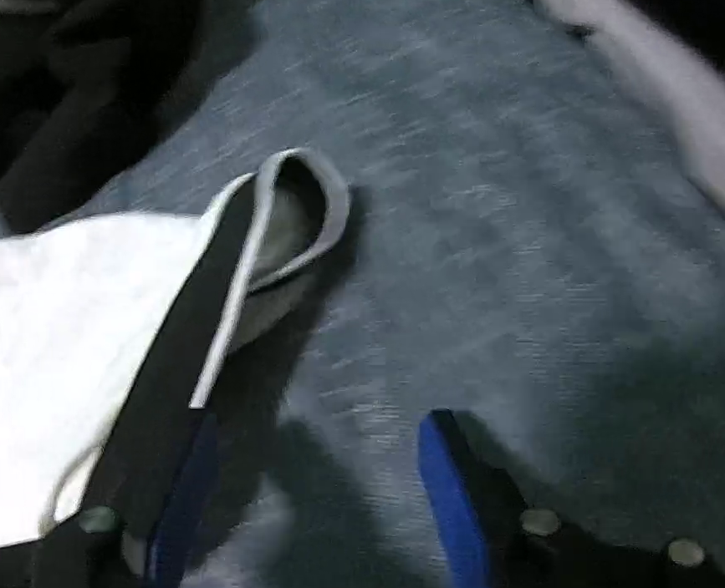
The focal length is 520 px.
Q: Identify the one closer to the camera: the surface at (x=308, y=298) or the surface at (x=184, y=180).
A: surface at (x=308, y=298)
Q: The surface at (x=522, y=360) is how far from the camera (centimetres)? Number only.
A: 12.8
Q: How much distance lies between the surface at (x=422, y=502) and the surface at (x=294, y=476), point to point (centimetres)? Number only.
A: 3.7
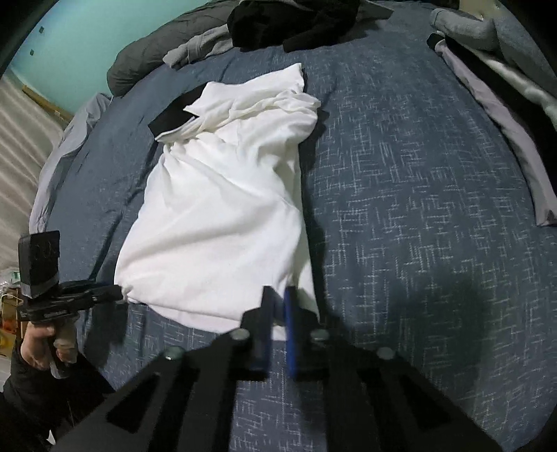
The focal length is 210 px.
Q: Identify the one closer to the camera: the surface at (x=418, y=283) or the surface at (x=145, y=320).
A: surface at (x=418, y=283)
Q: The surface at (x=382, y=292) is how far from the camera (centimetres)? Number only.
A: 11.9
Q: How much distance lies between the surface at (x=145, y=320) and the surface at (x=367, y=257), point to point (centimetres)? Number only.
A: 22.4
